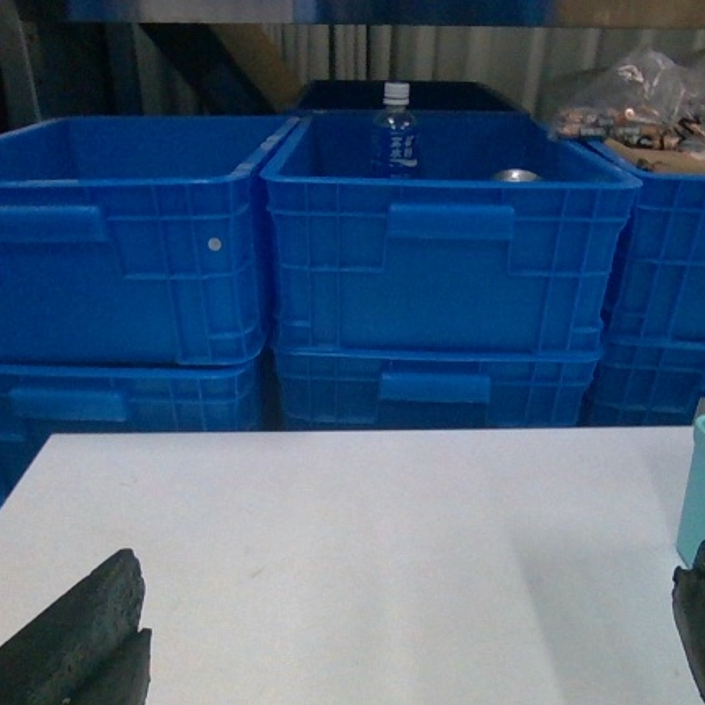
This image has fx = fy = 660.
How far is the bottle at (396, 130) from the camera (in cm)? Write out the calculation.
Actual size ~ 5.6 cm
Opposite edges: (372, 130), (416, 130)
Size in pixels = 416 - 372 = 44 px
Depth = focal length * actual size / size in pixels = 660 * 5.6 / 44 = 84.0 cm
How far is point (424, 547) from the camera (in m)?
0.47
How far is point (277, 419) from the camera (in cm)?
68.9
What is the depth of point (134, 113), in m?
1.15
